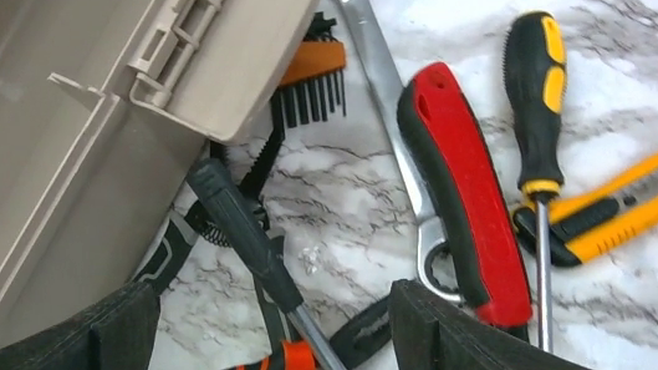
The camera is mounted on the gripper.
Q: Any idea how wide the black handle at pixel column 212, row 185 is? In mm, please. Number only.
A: 16
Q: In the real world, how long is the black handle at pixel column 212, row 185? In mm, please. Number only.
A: 82
